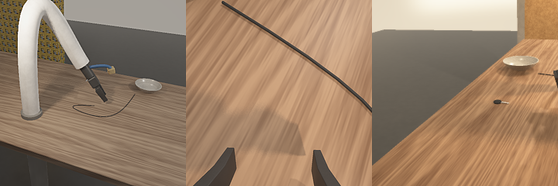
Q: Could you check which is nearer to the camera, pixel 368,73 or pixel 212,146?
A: Pixel 212,146
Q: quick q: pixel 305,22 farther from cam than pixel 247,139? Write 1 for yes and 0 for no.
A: 1
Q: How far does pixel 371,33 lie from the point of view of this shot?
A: 0.185 metres
